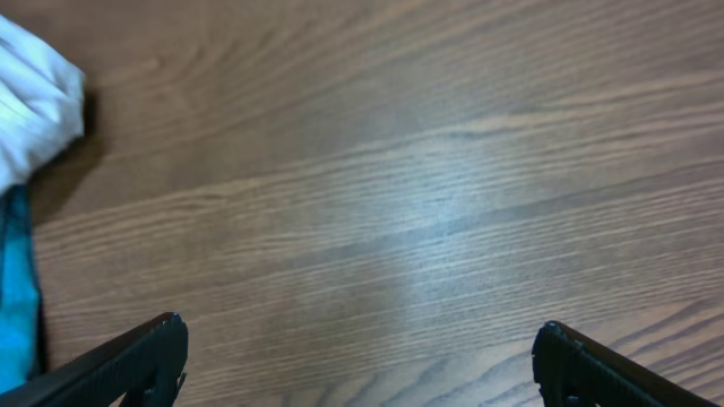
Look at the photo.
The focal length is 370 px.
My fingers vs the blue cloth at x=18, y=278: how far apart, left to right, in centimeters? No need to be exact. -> left by 25 centimeters
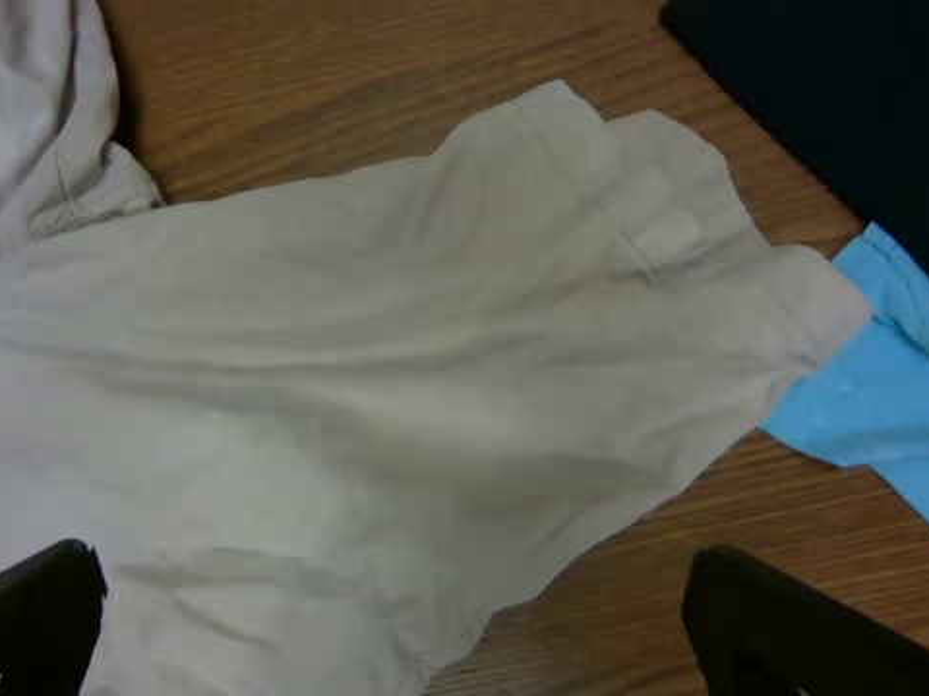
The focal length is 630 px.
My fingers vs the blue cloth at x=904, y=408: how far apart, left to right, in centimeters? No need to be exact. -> right by 21 centimeters
